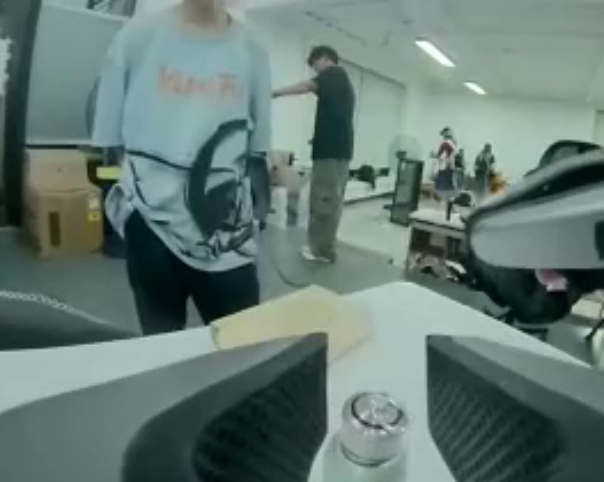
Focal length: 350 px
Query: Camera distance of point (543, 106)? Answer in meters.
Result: 4.17 m
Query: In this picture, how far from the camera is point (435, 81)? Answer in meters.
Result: 4.83 m
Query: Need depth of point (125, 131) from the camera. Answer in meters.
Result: 0.80 m
